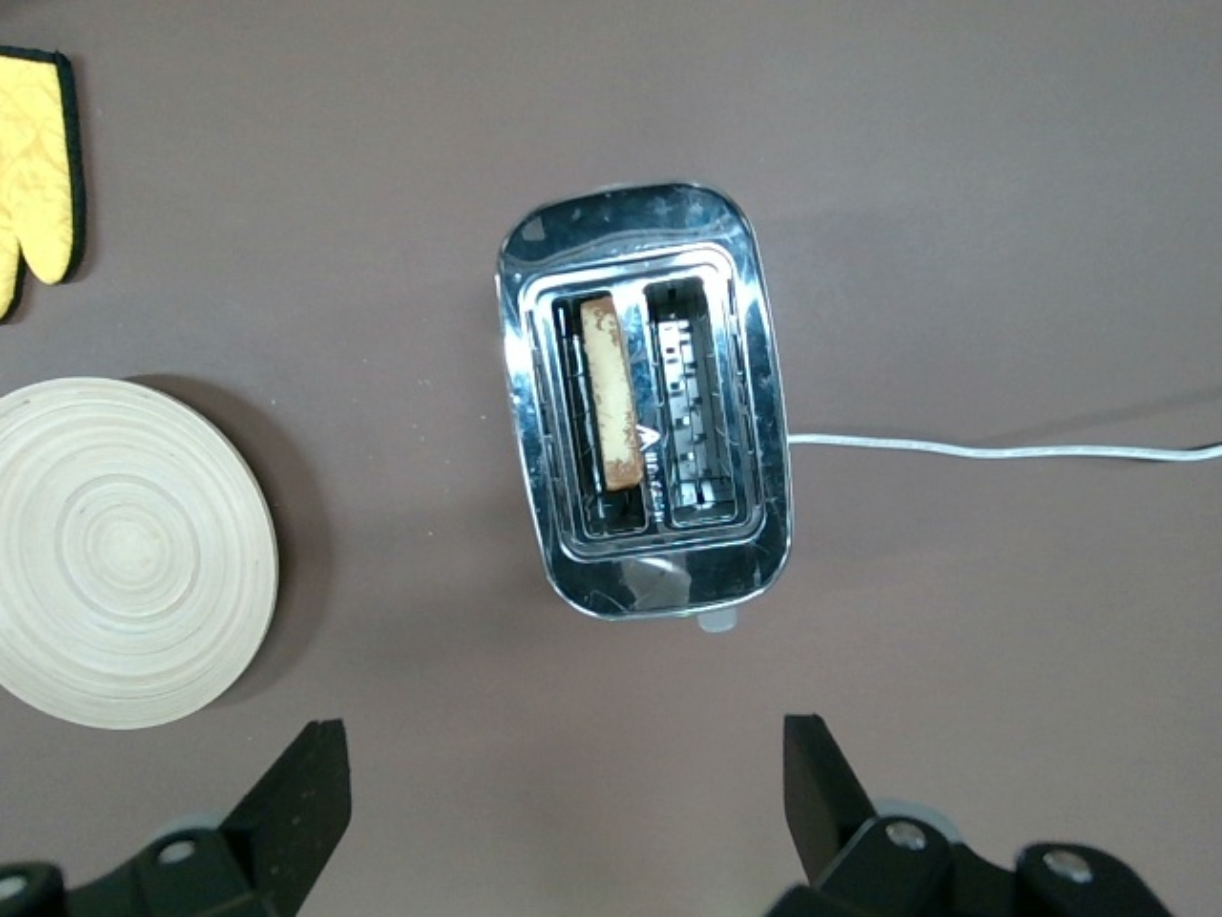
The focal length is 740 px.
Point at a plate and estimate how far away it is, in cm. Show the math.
Location: (138, 535)
Opposite edges: (138, 384), (138, 726)
Apparent size = 726 - 384 = 342 px
True size ≈ 30.1 cm
Distance from the camera = focal length · true size / apparent size = 740 · 30.1 / 342 = 65.1 cm
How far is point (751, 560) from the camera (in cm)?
42.5
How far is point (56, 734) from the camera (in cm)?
68.2
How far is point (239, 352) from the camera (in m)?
0.62
